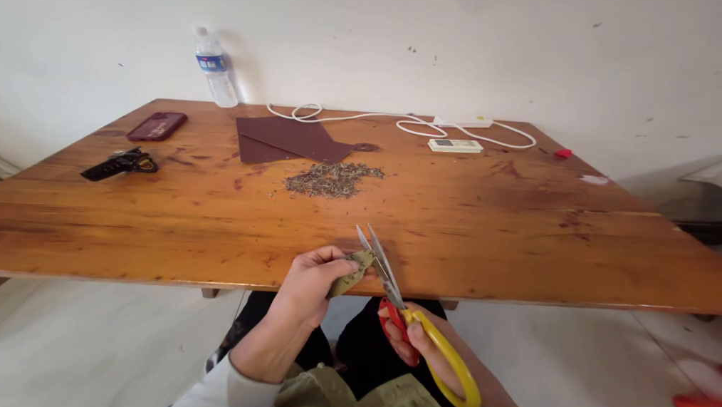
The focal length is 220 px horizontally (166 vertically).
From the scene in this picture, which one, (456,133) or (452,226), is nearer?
(452,226)

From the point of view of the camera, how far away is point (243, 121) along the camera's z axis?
1.824ft

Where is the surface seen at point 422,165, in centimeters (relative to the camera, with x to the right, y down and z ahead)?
(13.2, -11.2, 50.7)

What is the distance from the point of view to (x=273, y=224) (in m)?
0.34

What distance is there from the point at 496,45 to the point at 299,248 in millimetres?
803

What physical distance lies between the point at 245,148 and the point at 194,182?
0.15 meters

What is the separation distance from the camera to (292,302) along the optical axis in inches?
7.73

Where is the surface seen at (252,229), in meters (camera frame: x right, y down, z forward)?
(-0.165, 0.052, 0.323)

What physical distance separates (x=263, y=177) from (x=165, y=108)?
0.49 metres

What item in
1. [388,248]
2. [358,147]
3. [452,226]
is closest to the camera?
[388,248]

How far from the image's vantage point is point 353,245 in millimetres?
330

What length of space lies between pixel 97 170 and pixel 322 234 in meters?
0.41

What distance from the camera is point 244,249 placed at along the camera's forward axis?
29.9 centimetres

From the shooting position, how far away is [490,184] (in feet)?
1.59

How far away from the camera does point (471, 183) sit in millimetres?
480

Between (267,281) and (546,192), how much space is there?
558mm

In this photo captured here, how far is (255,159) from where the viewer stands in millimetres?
449

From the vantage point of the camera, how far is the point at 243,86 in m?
0.60

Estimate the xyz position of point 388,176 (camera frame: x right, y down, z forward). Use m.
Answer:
(0.055, -0.073, 0.463)

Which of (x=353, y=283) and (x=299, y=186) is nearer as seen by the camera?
(x=353, y=283)

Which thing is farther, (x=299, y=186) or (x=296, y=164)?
(x=296, y=164)

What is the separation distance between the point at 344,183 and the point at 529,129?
643 mm

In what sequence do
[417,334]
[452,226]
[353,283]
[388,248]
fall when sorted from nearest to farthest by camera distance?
[417,334] < [353,283] < [388,248] < [452,226]
